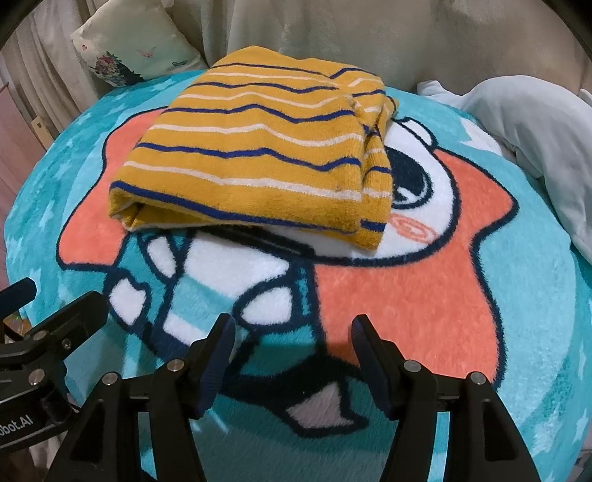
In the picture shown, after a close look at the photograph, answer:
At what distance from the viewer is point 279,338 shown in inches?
5.15

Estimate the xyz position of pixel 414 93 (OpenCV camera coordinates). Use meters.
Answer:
(0.212, -0.268, 0.331)

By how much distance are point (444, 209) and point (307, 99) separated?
143mm

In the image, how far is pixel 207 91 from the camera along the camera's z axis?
0.173m

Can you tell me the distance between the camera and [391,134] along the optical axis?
225mm

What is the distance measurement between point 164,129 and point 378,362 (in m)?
0.204

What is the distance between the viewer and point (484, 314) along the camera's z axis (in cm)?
12.8

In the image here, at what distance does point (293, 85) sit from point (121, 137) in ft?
0.899

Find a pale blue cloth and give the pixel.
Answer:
[542, 143]

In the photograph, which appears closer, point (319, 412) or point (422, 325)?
point (319, 412)

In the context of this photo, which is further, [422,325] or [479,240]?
[479,240]

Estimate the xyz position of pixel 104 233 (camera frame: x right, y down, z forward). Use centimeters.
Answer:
(-18.2, -1.0, 17.4)

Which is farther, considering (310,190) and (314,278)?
(314,278)

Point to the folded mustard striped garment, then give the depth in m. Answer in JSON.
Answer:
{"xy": [254, 158], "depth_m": 0.136}

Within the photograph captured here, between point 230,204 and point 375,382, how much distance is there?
0.115 meters

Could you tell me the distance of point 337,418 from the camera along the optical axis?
105 millimetres

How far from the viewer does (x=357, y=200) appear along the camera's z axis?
0.114 meters

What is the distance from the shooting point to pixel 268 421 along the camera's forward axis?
10.6 cm

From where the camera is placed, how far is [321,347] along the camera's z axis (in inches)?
5.02
